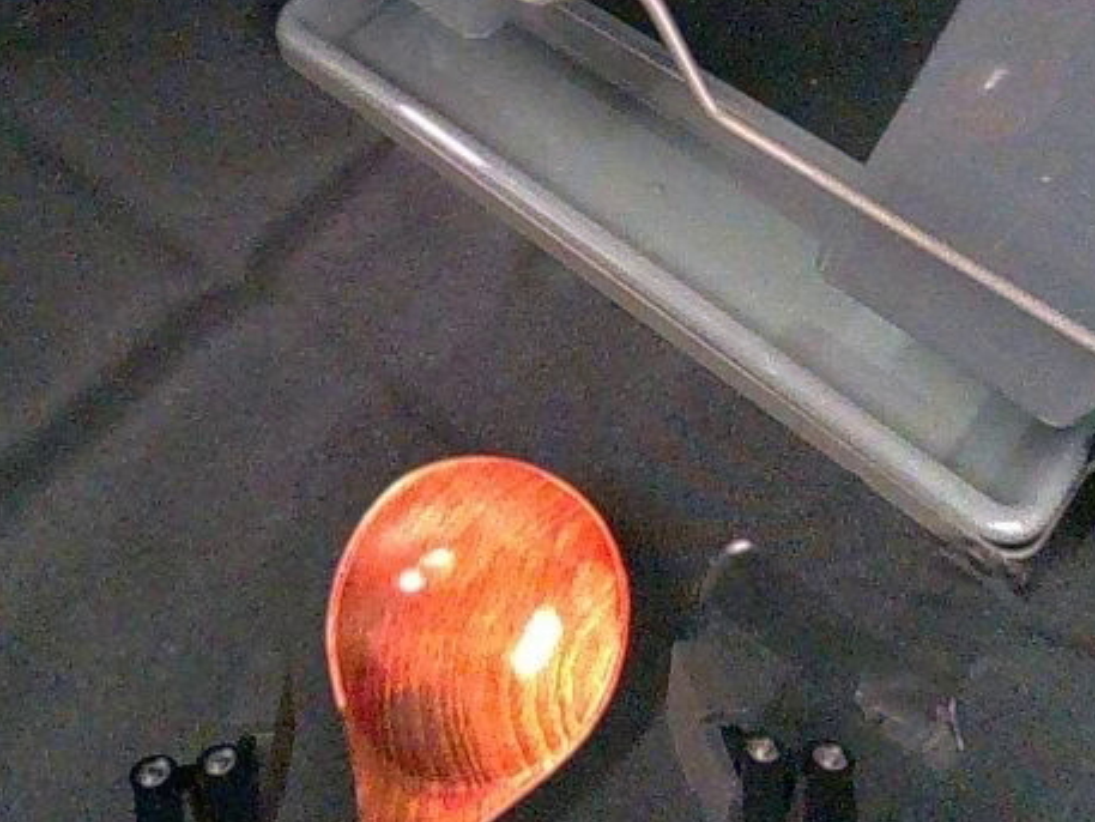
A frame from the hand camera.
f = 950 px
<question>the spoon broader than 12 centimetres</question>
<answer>No.</answer>
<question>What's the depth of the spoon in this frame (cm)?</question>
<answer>19.3</answer>
